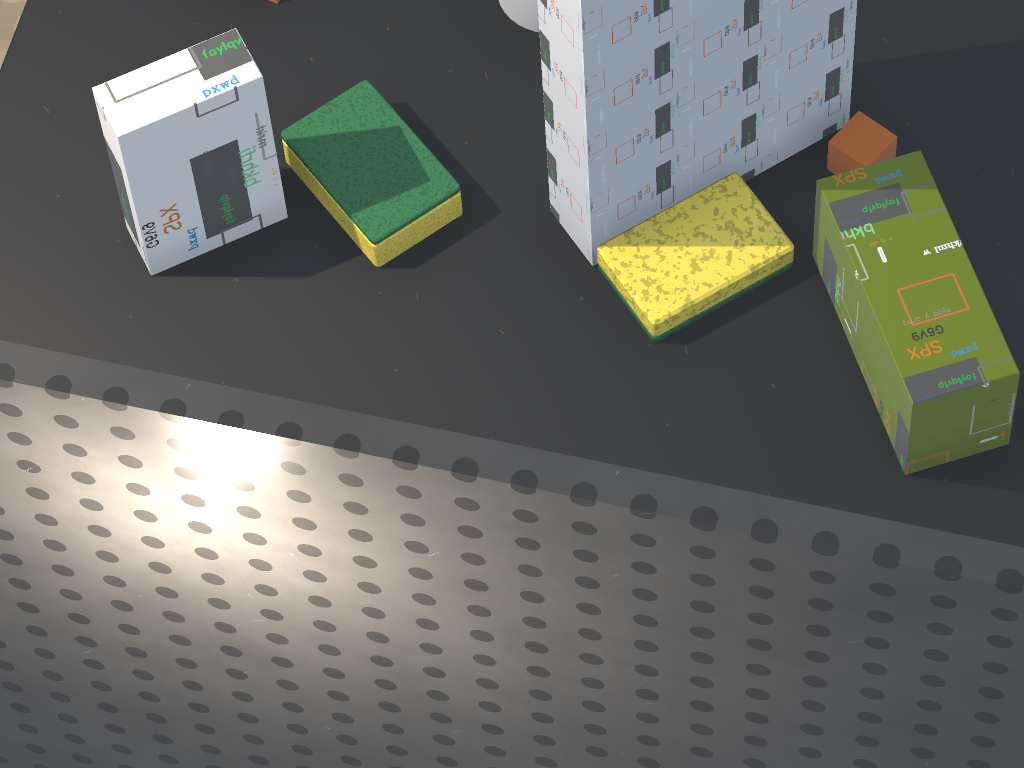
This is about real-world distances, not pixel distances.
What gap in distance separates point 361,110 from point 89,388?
0.733m

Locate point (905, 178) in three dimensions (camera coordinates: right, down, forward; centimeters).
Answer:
(24.4, -12.7, 226.8)

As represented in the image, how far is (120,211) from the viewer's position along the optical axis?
2.387m

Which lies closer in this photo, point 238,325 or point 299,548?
point 299,548

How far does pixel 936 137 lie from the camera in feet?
7.839

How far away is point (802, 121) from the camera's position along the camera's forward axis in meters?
2.358

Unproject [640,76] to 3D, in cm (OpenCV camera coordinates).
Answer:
(7.7, -18.5, 220.1)

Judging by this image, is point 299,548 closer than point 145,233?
Yes

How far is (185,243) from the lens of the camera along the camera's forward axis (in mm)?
2349

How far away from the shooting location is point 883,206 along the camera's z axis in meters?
2.258

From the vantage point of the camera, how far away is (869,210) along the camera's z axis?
2257mm

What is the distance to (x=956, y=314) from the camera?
2.217 meters

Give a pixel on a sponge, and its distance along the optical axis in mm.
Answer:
(695, 256), 2323 mm

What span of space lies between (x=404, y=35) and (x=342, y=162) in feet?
0.434

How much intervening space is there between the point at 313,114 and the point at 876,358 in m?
0.409

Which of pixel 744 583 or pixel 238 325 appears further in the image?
pixel 238 325

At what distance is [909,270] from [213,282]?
45.2cm

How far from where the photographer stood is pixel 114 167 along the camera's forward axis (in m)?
2.303
